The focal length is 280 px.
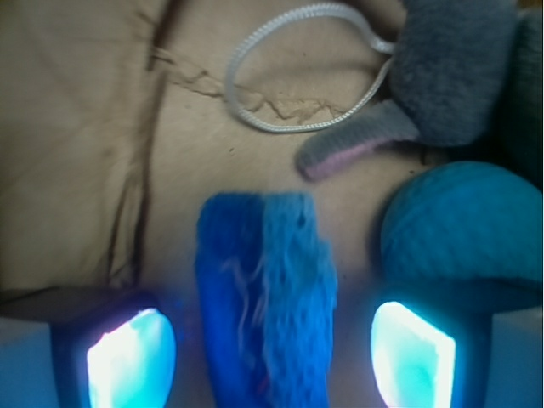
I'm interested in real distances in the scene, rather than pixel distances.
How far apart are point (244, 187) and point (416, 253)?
0.139 feet

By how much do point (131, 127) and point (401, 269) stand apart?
0.07 meters

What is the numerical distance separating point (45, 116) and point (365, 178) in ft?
0.26

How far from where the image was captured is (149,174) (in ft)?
0.21

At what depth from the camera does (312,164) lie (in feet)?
0.22

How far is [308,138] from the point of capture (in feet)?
0.22

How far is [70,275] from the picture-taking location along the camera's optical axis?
0.205 ft

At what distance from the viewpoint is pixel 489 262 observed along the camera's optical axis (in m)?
0.05

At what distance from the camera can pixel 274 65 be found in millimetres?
67

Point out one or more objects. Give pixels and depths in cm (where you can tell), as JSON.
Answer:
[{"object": "teal ball", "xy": [463, 225], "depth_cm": 5.6}, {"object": "blue sponge", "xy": [266, 298]}]

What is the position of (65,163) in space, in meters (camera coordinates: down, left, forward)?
(-0.010, 0.043, 0.061)

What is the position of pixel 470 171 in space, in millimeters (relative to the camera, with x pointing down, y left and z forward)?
(-8, -46, 58)

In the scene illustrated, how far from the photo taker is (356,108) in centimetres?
7.0

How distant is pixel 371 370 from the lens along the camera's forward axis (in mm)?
81

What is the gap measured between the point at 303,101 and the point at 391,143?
0.087 feet
